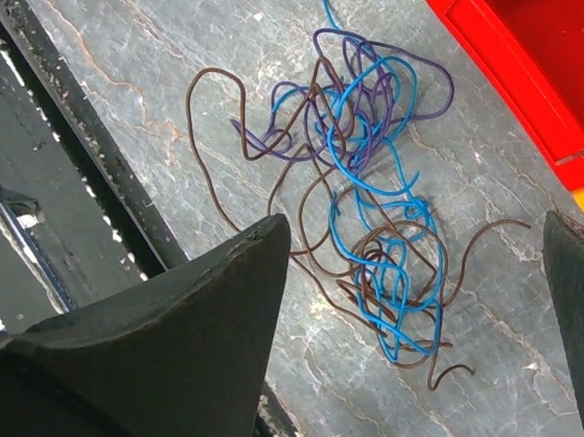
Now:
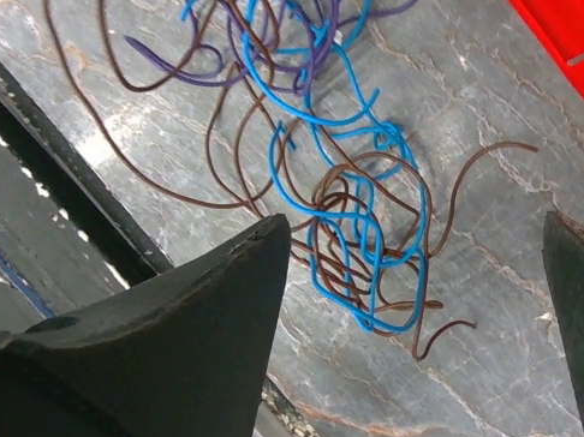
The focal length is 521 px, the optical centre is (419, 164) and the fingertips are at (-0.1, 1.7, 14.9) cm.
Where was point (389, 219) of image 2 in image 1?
[411, 276]
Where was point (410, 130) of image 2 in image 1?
[433, 206]
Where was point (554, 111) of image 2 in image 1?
[544, 198]
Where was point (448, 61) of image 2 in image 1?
[466, 156]
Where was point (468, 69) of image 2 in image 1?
[480, 162]
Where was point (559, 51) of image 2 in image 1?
[550, 154]
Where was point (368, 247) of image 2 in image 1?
[396, 295]
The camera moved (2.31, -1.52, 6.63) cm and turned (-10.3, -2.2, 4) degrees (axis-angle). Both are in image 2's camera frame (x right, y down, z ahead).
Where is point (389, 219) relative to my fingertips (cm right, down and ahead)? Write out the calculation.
In image 1: (411, 276)
Lens distortion: small
Corrected for the turn = (411, 276) rotated by (10.3, 2.2, -4) degrees = (435, 180)
Disparity in x = 435 - 389 = 46 px
Pixels from centre = 435 - 419 = 16 px
Depth = (focal length * move right - pixels from centre * move ahead) / disparity = (521 * 2.31 - 16 * 6.63) / 46 = (1203.51 - 106.08) / 46 = 1097.43 / 46 = 23.9 cm
Right of the camera = (x - centre x) * depth / focal length = (389 - 419) * 23.9 / 521 = -1.4 cm
Down from the camera = (y - centre y) * depth / focal length = (219 - 164) * 23.9 / 521 = 2.5 cm
From the fingertips = (right, down, depth) - fingertips = (-1.4, 2.5, 23.9) - (-0.1, 1.7, 14.9) = (-1.3, 0.8, 9.0) cm
Is that point where the fingertips would close? no
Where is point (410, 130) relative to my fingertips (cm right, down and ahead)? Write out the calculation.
In image 1: (433, 206)
Lens distortion: small
Corrected for the turn = (433, 206) rotated by (10.3, 2.2, -4) degrees = (453, 110)
Disparity in x = 453 - 410 = 43 px
Pixels from centre = 453 - 419 = 34 px
Depth = (focal length * move right - pixels from centre * move ahead) / disparity = (521 * 2.31 - 34 * 6.63) / 43 = (1203.51 - 225.42) / 43 = 978.09 / 43 = 22.7 cm
Right of the camera = (x - centre x) * depth / focal length = (410 - 419) * 22.7 / 521 = -0.4 cm
Down from the camera = (y - centre y) * depth / focal length = (130 - 164) * 22.7 / 521 = -1.5 cm
From the fingertips = (right, down, depth) - fingertips = (-0.4, -1.5, 22.7) - (-0.1, 1.7, 14.9) = (-0.3, -3.2, 7.8) cm
Is that point where the fingertips would close? no
